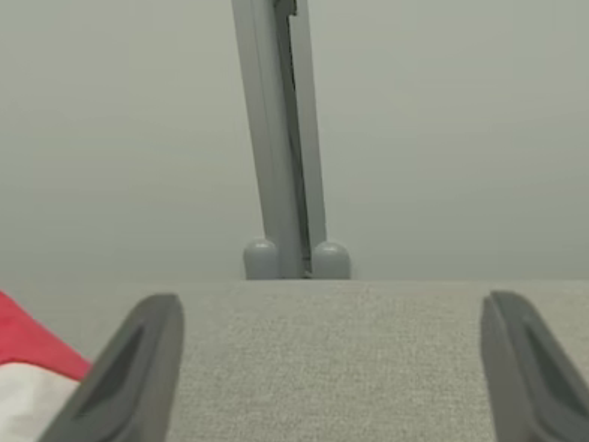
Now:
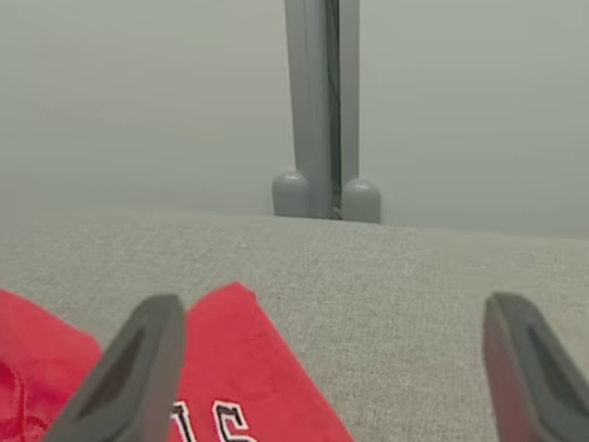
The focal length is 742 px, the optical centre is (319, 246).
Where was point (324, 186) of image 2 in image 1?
[293, 251]
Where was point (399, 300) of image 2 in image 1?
[360, 346]
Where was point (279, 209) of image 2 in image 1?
[249, 275]
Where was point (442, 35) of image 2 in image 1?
[394, 98]
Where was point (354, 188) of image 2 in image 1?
[323, 251]
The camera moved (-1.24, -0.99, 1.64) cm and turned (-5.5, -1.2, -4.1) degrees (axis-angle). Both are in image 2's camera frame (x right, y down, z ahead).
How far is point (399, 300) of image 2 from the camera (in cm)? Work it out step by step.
Match in image 1: (360, 346)
Lens distortion: small
Without the rotation = (360, 346) rotated by (5.5, 1.2, 4.1) degrees = (371, 278)
Disparity in x = 371 − 399 = -28 px
Pixels from centre = 371 − 319 = 52 px
Depth = (focal length × move right − pixels from centre × move ahead) ÷ disparity = (742 × (-1.24) − 52 × 1.64) ÷ (-28) = (-920.08 − 85.28) ÷ (-28) = -1005.36 ÷ (-28) = 35.9 cm
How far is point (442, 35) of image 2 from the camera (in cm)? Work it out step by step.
Match in image 1: (394, 98)
Lens distortion: small
Without the rotation = (394, 98) rotated by (5.5, 1.2, 4.1) degrees = (425, 28)
Disparity in x = 425 − 442 = -17 px
Pixels from centre = 425 − 319 = 106 px
Depth = (focal length × move right − pixels from centre × move ahead) ÷ disparity = (742 × (-1.24) − 106 × 1.64) ÷ (-17) = (-920.08 − 173.84) ÷ (-17) = -1093.92 ÷ (-17) = 64.3 cm
